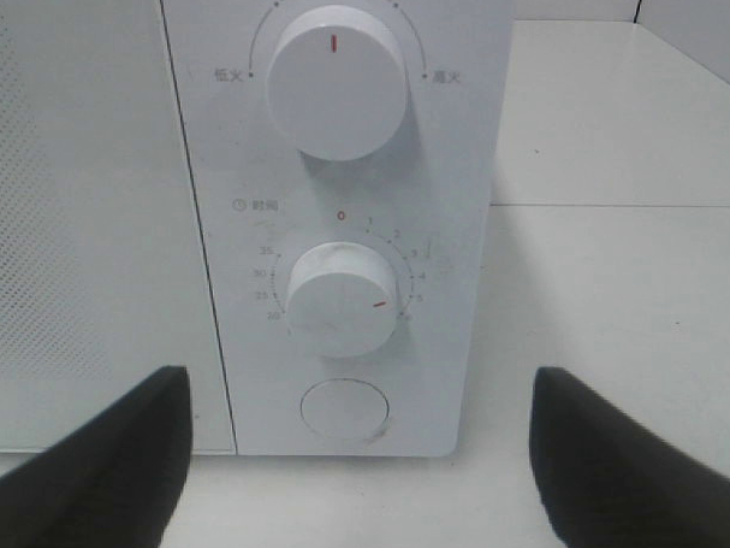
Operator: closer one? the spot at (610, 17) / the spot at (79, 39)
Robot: the spot at (79, 39)
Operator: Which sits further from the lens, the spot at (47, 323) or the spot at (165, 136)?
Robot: the spot at (47, 323)
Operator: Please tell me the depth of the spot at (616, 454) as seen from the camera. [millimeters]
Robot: 90mm
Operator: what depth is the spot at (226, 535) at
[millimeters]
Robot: 254mm
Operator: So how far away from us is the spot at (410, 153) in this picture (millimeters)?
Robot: 188mm
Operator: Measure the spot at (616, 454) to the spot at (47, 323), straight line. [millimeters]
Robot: 211mm
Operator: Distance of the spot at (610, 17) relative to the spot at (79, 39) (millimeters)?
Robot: 1037mm
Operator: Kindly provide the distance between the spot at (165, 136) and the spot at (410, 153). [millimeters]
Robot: 77mm
